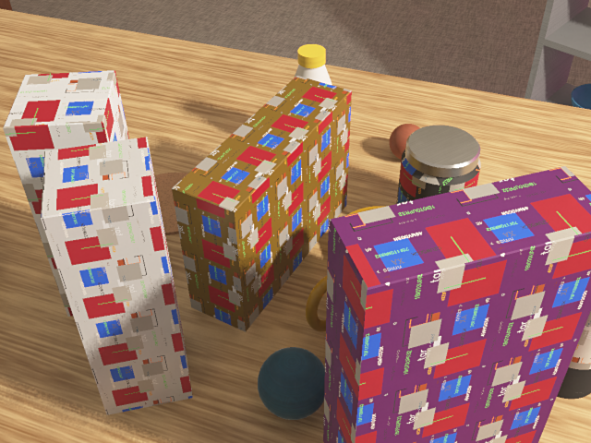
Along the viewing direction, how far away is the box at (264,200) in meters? 0.585 m.
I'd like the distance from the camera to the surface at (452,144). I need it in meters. 0.685 m.
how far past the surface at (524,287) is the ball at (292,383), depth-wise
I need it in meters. 0.134 m.
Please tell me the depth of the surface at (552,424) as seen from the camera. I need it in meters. 0.566 m.
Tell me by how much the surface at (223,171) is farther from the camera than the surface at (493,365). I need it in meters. 0.133 m.
